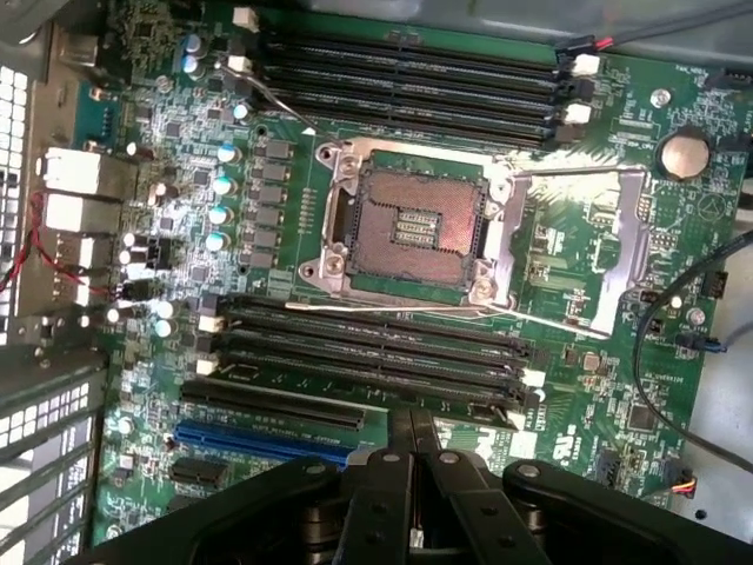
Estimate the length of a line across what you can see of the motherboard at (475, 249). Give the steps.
True size ≈ 29.1 cm
Opposite edges: (119, 270), (730, 234)
Size in pixels = √((730 - 119)² + (270 - 234)²) = 612 px
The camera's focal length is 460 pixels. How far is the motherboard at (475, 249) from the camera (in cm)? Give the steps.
Distance = focal length × true size / size in pixels = 460 × 29.1 / 612 = 21.9 cm
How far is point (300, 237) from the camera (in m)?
0.22
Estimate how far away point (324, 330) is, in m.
0.22
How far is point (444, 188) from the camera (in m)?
0.21
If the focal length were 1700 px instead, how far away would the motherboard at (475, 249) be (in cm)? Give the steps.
Distance = focal length × true size / size in pixels = 1700 × 29.1 / 612 = 80.8 cm
